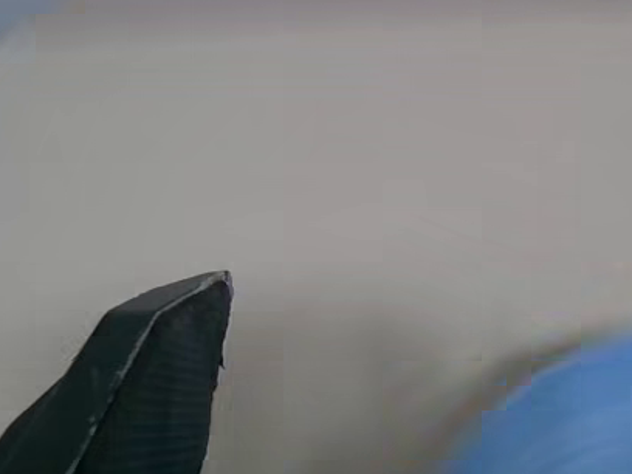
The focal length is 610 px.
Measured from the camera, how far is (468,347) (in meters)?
0.183

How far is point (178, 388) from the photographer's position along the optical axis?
81 mm

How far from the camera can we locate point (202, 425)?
0.293 feet

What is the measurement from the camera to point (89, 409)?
64 mm
